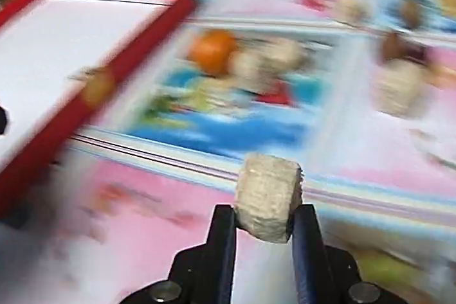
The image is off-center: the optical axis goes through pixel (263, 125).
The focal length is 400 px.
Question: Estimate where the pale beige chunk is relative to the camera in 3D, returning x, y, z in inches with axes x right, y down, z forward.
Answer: [0.1, 0.9, 4.6]

